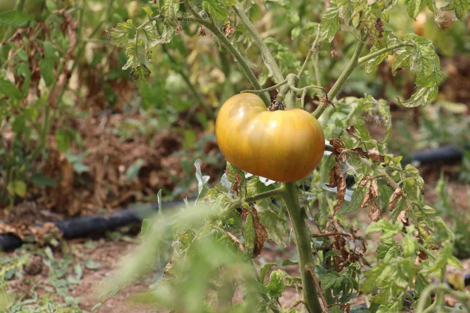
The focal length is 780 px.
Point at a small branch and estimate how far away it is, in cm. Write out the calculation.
Pixel: (342, 77)
Endpoints: (316, 118), (368, 35)
Size in pixels = √((368 - 316)² + (118 - 35)²) = 98 px
Actual size ≈ 8.3 cm
Distance from the camera = focal length × actual size / size in pixels = 780 × 8.3 / 98 = 66.1 cm
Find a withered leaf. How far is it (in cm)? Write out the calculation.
Pixel: (339, 186)
Endpoints: (330, 141), (337, 213)
Size in pixels = √((337 - 330)² + (213 - 141)²) = 72 px
Actual size ≈ 6.1 cm
Distance from the camera = focal length × actual size / size in pixels = 780 × 6.1 / 72 = 66.1 cm
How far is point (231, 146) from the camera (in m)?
0.63
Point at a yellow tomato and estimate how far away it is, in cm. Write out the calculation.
Pixel: (269, 138)
Endpoints: (216, 119), (321, 157)
Size in pixels = √((321 - 216)² + (157 - 119)²) = 112 px
Actual size ≈ 8.9 cm
Distance from the camera = focal length × actual size / size in pixels = 780 × 8.9 / 112 = 62.0 cm
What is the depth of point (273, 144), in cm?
61.1
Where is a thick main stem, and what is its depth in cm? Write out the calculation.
Pixel: (302, 246)
Endpoints: (289, 182), (315, 312)
Size in pixels = √((315 - 289)² + (312 - 182)²) = 133 px
Actual size ≈ 12.0 cm
Distance from the camera = focal length × actual size / size in pixels = 780 × 12.0 / 133 = 70.4 cm
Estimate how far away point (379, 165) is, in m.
0.69
